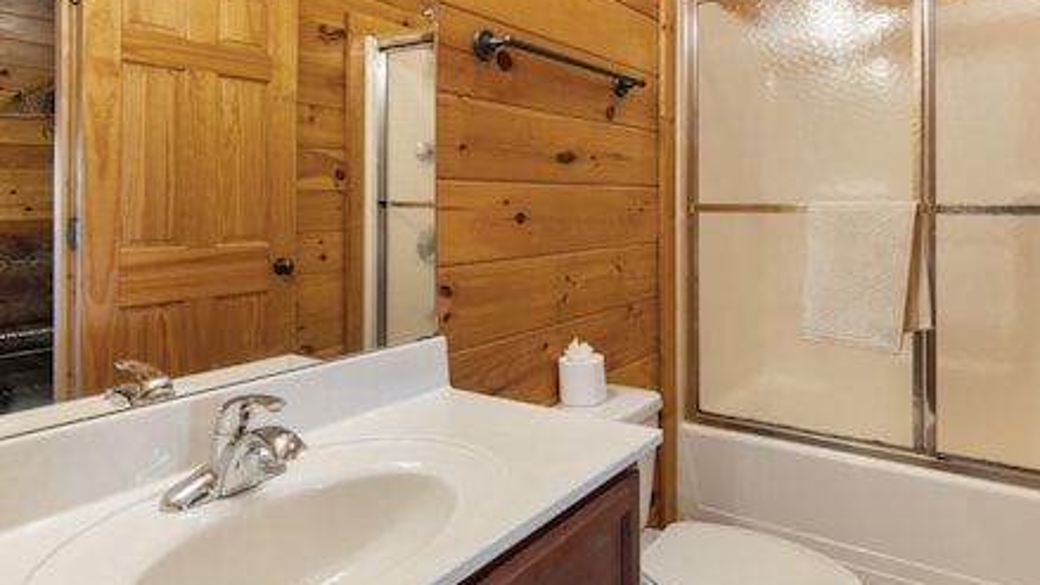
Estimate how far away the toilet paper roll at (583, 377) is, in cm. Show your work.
Edges: (583, 357), (583, 408)
Actual span ~ 11.7 cm
Apparent span = 408 - 357 = 51 px
Focal length ~ 720 px
Depth = focal length * actual span / apparent span = 720 * 11.7 / 51 = 165.2 cm
